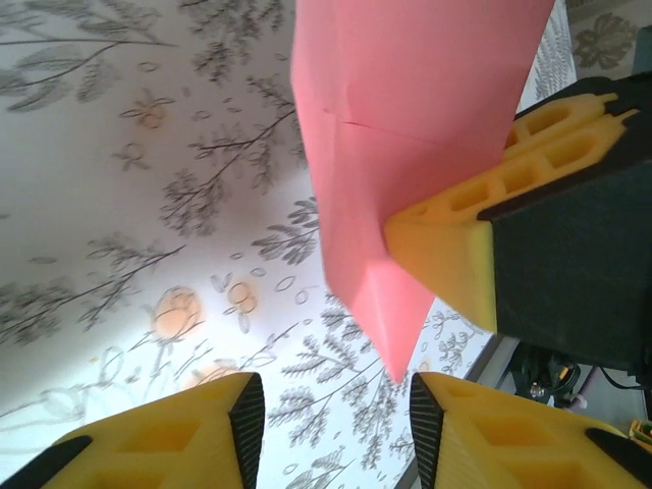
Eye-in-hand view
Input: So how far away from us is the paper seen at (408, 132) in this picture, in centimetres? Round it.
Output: 11
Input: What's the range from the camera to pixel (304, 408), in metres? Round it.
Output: 0.18
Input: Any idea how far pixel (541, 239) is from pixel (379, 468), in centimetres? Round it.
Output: 18
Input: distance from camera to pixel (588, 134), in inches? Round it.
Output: 3
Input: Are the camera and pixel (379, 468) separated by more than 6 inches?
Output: yes
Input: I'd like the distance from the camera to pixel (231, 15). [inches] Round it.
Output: 6
